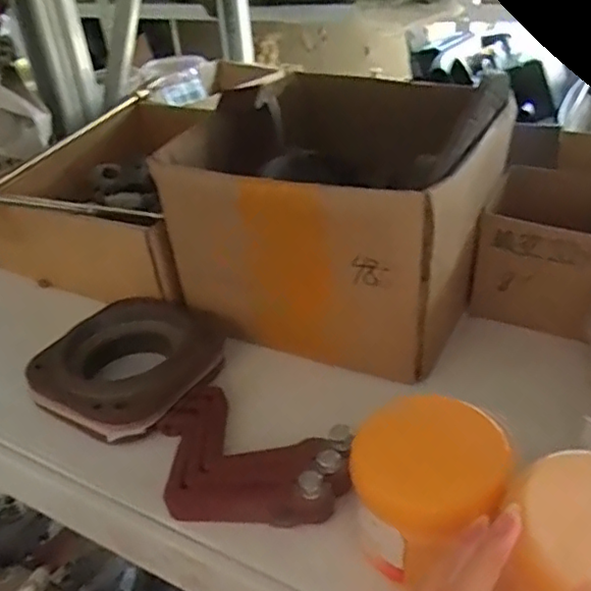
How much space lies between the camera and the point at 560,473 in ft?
0.95

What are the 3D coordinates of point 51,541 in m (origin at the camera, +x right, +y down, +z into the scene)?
(-0.318, 0.321, 0.796)

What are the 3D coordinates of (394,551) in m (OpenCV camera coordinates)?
(0.054, 0.138, 0.330)

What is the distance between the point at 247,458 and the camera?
1.354ft

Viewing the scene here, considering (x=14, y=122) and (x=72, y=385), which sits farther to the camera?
(x=14, y=122)

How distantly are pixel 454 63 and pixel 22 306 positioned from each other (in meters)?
0.57

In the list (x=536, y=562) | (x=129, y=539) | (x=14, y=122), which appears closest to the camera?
(x=536, y=562)

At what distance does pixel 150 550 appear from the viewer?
39.8cm

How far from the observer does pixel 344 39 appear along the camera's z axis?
2.11m

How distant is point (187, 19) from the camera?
78.83 inches

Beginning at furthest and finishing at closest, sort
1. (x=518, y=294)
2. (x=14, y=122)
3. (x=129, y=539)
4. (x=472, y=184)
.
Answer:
(x=14, y=122) > (x=518, y=294) > (x=472, y=184) > (x=129, y=539)

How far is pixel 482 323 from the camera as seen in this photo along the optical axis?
0.53 meters

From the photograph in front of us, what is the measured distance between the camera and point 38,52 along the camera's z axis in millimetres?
701

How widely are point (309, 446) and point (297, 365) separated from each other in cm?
11.4

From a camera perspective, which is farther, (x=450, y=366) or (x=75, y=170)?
(x=75, y=170)

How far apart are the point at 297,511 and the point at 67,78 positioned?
0.60 meters

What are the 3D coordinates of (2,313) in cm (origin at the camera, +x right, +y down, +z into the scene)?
(-33.1, 2.0, 69.0)

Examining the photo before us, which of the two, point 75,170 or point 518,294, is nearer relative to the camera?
point 518,294

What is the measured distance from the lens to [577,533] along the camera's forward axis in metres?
0.27

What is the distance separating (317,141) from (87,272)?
1.169 feet

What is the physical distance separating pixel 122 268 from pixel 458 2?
1.19 m

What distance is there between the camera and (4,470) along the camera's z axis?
1.470 ft

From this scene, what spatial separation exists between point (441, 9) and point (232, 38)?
30.60 inches
